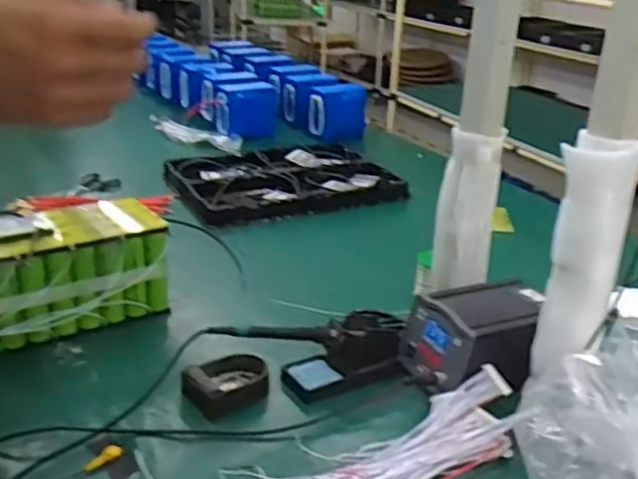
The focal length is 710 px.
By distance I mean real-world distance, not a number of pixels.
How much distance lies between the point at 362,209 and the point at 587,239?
31.33 inches

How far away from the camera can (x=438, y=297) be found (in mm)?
895

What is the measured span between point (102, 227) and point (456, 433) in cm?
56.2

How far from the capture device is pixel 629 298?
1110 mm

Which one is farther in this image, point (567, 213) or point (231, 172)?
point (231, 172)

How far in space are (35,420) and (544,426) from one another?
1.840 ft

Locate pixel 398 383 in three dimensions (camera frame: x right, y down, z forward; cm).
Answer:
(9.7, 17.6, 86.6)

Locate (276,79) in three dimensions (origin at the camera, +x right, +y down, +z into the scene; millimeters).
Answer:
(-122, -462, 2060)

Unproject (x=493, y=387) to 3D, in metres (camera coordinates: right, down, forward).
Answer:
(0.207, 0.174, 0.830)

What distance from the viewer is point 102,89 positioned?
0.503 m

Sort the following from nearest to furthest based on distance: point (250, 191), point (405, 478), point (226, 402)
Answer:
point (405, 478) → point (226, 402) → point (250, 191)

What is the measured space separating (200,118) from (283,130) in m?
0.223

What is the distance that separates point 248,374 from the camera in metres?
0.925

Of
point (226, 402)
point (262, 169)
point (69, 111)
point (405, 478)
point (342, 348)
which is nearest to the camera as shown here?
point (69, 111)

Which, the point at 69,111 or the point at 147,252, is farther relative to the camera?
the point at 147,252

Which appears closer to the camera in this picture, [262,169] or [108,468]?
[108,468]

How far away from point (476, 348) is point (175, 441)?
364mm

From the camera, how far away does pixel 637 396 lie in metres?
0.720

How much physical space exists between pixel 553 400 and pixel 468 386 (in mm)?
152

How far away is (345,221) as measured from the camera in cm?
150.5

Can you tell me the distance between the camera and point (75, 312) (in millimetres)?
973

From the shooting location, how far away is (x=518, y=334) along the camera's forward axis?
84.6 centimetres

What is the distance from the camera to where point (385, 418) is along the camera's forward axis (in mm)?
847
